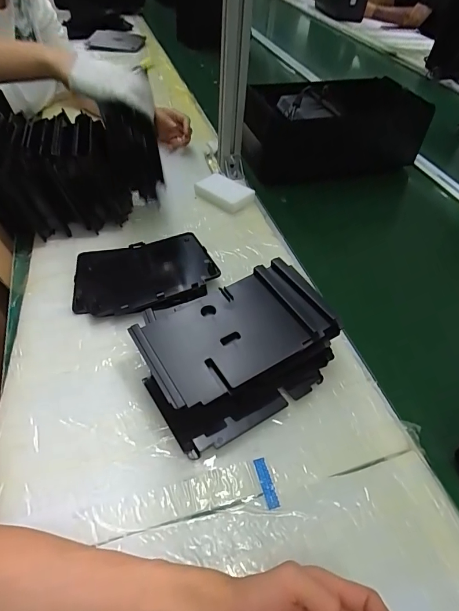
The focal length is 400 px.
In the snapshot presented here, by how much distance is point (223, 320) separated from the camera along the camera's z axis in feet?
1.547

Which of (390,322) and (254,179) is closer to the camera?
(254,179)

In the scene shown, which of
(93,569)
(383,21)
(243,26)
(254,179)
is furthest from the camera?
(383,21)

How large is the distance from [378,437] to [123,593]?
0.940 ft

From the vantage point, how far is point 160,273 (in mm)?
603

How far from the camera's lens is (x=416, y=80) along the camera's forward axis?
1.321 metres

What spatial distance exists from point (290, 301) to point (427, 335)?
1.900 feet

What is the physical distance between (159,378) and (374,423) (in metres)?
0.245

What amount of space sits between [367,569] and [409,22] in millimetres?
2252

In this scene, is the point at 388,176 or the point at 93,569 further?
the point at 388,176

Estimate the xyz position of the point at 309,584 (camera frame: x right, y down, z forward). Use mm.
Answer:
(55, 192, 273)

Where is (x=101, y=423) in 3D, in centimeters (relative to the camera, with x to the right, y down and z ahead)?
(-14.2, 13.1, 44.1)

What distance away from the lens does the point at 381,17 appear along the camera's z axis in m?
1.843

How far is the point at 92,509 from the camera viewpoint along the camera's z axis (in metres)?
0.381

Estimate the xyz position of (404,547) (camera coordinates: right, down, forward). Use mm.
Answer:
(158, 219, 358)

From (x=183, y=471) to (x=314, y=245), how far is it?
656mm

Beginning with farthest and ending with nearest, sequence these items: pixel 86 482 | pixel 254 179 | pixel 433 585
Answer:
pixel 254 179, pixel 86 482, pixel 433 585

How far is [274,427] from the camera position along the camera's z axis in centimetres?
43.8

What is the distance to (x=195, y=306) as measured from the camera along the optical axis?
0.488 meters

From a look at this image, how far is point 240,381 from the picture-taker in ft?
1.377

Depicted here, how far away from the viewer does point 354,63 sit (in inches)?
75.68

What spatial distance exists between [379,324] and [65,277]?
701mm

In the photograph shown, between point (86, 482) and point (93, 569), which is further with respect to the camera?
point (86, 482)
